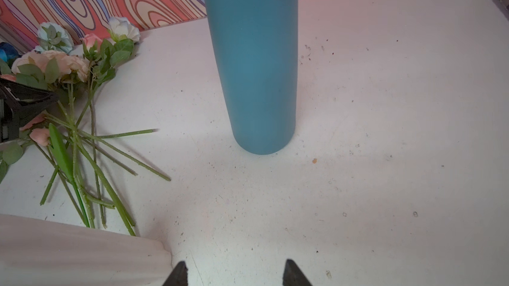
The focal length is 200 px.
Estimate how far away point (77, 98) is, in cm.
49.1
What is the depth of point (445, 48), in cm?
32.8
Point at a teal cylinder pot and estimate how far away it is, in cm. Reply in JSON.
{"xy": [250, 5], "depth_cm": 14.1}
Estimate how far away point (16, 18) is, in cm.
58.7
